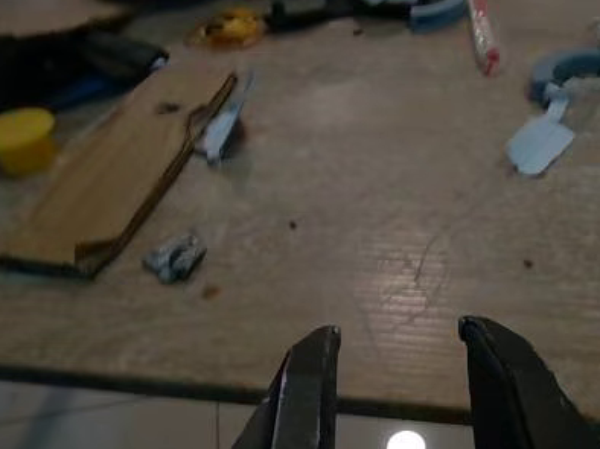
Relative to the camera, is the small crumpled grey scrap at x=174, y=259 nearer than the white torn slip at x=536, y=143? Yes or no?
Yes
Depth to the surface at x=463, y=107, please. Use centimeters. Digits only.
26.5
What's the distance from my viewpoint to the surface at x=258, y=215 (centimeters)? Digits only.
22.0
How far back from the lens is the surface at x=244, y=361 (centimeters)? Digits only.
16.6
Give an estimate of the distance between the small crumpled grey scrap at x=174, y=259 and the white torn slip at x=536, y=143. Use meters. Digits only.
0.142
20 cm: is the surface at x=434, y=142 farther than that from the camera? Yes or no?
Yes
